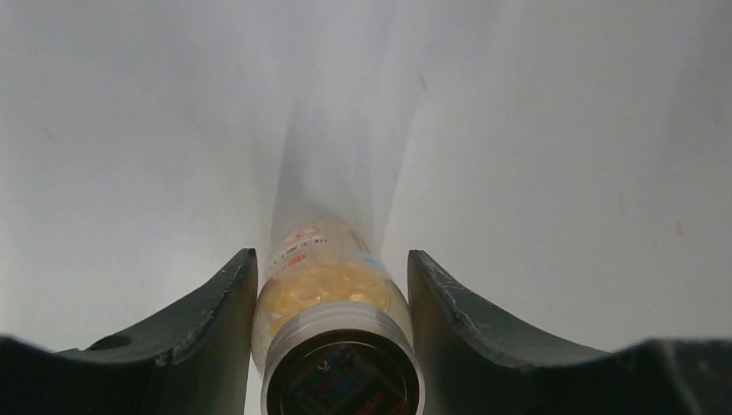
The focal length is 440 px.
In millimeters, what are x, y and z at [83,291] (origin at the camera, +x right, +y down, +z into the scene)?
(-129, 38, 191)

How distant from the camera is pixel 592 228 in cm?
21.0

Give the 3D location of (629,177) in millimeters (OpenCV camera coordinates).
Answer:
(121, -14, 206)

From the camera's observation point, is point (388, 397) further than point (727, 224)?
No

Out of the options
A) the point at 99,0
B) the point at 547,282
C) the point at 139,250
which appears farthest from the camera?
the point at 547,282

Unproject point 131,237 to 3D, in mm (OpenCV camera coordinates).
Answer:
(-104, 13, 188)

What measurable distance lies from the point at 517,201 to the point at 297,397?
0.14 m

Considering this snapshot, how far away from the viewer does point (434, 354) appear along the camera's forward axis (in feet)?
0.32

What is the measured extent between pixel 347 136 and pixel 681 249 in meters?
0.17

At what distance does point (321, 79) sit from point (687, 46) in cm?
15.9

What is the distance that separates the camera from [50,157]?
177 millimetres

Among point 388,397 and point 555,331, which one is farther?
point 555,331

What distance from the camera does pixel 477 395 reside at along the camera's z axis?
69 mm

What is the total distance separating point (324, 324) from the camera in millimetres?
103

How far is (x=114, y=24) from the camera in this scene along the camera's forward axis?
0.17m

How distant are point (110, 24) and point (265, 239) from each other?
108mm

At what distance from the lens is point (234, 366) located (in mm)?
91

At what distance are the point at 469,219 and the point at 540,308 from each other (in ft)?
0.20

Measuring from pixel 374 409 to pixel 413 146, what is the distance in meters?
0.12

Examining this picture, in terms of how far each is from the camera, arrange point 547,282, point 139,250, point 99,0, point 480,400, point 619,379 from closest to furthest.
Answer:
point 619,379
point 480,400
point 99,0
point 139,250
point 547,282

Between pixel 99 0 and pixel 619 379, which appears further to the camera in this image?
pixel 99 0

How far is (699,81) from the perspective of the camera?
19.9 centimetres

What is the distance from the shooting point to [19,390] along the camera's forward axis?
1.40 inches
